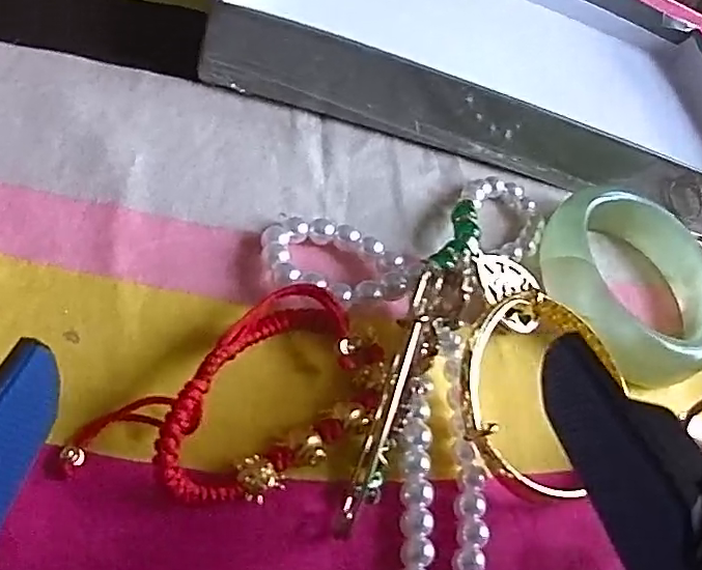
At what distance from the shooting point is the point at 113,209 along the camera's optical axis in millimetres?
166

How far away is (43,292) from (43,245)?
0.048ft

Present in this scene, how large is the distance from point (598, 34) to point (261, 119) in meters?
0.257

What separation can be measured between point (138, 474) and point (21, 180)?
0.089 m

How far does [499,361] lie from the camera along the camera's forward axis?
0.184 m

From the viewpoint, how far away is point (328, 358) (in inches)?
6.51

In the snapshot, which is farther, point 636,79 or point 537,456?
point 636,79

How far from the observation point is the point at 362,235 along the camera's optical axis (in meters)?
0.186

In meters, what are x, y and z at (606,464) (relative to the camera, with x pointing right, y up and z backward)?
(0.041, -0.030, -0.094)

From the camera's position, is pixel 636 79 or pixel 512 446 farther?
pixel 636 79

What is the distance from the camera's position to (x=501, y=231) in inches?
8.59

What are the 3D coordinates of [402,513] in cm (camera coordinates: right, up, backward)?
(1.3, -5.5, -14.7)

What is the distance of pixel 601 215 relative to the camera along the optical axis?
228 millimetres

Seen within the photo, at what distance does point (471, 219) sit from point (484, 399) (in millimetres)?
57

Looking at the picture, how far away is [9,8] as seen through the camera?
19.6 centimetres

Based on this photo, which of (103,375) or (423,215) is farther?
(423,215)

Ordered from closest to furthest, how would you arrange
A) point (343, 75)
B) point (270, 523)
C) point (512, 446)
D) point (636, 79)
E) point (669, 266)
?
point (270, 523)
point (512, 446)
point (343, 75)
point (669, 266)
point (636, 79)

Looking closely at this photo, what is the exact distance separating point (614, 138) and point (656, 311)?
6.7 cm

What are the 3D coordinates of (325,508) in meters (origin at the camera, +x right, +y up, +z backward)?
(-0.005, -0.052, -0.142)

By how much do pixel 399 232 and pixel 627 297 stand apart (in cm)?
9.3

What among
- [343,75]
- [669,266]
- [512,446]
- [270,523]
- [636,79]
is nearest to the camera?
[270,523]

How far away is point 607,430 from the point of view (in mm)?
95

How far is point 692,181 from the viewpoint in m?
0.238
